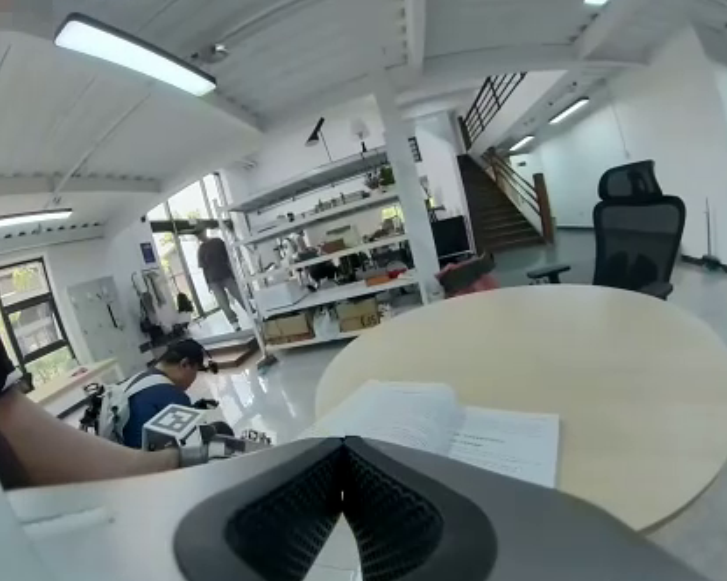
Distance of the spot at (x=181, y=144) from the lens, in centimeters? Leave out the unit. 268.7
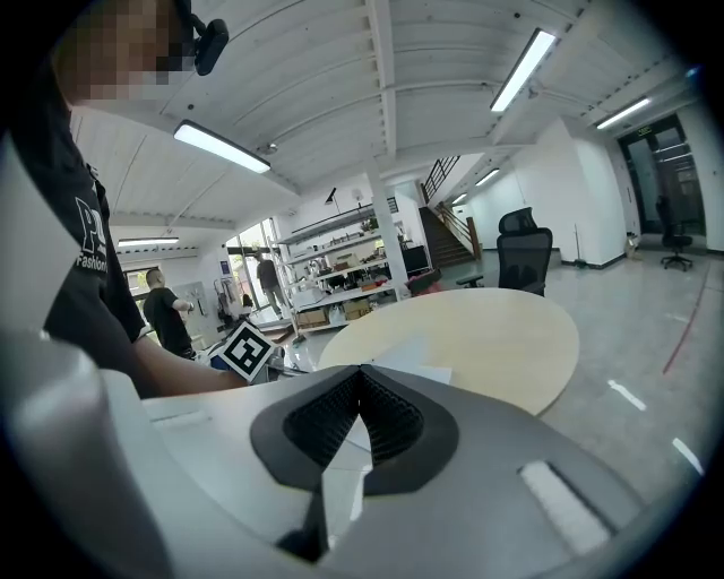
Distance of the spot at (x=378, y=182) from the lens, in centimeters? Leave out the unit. 277.0
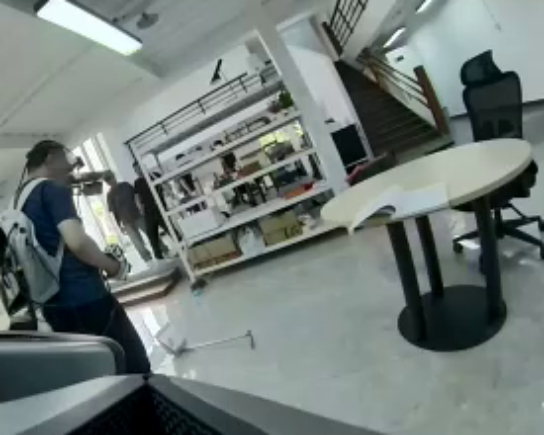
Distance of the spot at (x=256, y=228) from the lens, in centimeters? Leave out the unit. 362.2
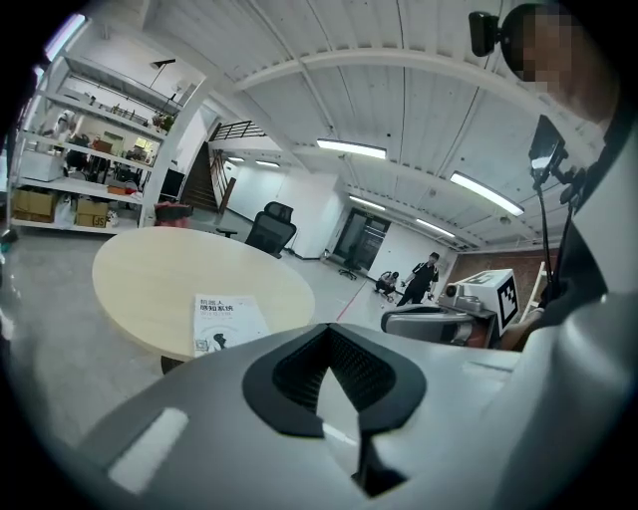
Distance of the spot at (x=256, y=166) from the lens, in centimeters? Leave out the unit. 500.3
